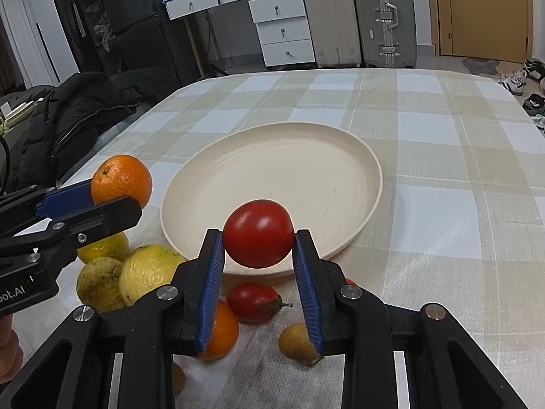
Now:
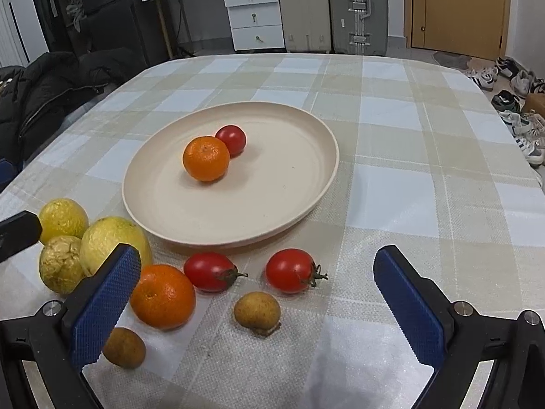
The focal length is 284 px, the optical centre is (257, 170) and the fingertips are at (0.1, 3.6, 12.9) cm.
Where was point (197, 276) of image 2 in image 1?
[240, 306]
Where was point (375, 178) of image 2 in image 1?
[418, 198]
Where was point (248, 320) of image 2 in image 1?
[292, 351]
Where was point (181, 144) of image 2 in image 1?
[220, 167]
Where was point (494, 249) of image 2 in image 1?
[535, 266]
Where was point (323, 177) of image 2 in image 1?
[367, 200]
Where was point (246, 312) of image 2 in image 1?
[291, 343]
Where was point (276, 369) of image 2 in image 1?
[319, 399]
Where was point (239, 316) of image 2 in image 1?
[283, 346]
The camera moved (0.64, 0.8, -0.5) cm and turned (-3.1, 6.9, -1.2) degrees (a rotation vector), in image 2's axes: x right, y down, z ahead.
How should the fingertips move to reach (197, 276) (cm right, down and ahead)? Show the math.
Same point in image 1: (240, 306)
Lens distortion: too large to triangulate
Estimated depth ≈ 16.5 cm
Right of the camera ≈ -3.7 cm
Down from the camera ≈ 6.6 cm
Offset = (right, down, depth) - fingertips = (-3.7, 6.6, 16.5) - (0.1, 3.6, 12.9) = (-3.8, 3.0, 3.6) cm
If I closed now, would that point be between the fingertips? no
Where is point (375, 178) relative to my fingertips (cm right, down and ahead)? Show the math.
Same point in image 1: (418, 198)
Lens distortion: too large to triangulate
Estimated depth ≈ 23.8 cm
Right of the camera ≈ 10.6 cm
Down from the camera ≈ 0.8 cm
Offset = (right, down, depth) - fingertips = (10.6, 0.8, 23.8) - (0.1, 3.6, 12.9) = (10.5, -2.8, 10.9) cm
If I closed now, would that point be between the fingertips? no
